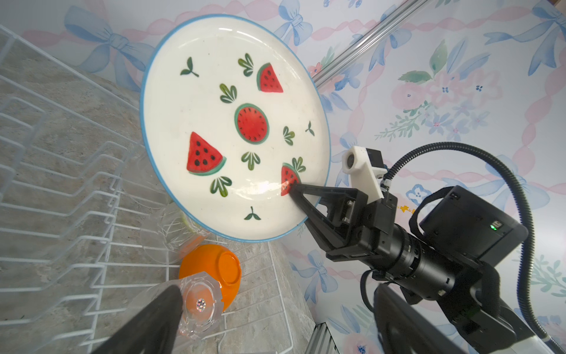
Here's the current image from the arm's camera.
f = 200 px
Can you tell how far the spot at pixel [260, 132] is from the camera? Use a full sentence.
The spot at pixel [260, 132] is at a depth of 218 millimeters.
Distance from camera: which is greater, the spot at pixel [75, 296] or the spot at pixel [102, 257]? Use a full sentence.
Between the spot at pixel [75, 296] and the spot at pixel [102, 257], the more distant from the lens is the spot at pixel [102, 257].
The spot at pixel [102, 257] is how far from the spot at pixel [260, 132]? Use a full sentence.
The distance separating the spot at pixel [260, 132] and the spot at pixel [102, 257] is roughly 268 millimeters.
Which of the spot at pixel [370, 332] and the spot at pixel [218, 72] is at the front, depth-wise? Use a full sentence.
Of the spot at pixel [370, 332] and the spot at pixel [218, 72], the lower depth value goes to the spot at pixel [218, 72].
